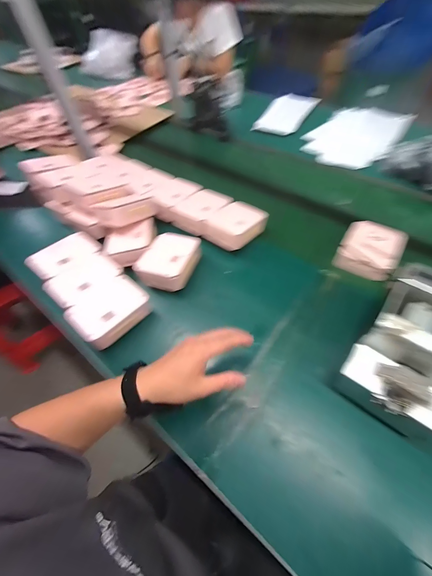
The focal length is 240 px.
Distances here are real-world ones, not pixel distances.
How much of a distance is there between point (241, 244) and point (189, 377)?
339 mm

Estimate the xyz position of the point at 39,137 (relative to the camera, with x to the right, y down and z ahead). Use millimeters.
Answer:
(-713, -608, 988)

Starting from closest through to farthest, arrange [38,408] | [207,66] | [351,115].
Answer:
[38,408] < [351,115] < [207,66]

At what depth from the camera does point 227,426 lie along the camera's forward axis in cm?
39.0

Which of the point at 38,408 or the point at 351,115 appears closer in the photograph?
the point at 38,408

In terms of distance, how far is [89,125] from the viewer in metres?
1.04

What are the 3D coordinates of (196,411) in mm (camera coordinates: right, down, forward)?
(-32, 197, 391)

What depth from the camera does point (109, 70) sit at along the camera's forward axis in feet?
4.67

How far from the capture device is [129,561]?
0.24 m

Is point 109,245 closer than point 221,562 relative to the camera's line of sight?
No

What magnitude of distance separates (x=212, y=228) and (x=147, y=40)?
1473 mm

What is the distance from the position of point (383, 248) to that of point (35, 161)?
942 millimetres

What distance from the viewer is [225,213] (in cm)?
58.4

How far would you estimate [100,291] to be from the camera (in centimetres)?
49.5

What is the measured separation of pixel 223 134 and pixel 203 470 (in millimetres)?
1071

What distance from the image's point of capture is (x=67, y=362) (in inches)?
57.95

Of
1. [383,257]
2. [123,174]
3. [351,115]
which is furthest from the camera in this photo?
[351,115]

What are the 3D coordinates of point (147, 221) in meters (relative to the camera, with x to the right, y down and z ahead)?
(-0.169, -0.165, 0.606)

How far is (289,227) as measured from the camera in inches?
24.70

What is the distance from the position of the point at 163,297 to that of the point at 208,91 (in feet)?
2.90

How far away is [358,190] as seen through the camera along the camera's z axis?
778 mm

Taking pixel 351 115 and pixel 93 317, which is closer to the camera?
pixel 93 317

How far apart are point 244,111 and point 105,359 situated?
1167 millimetres
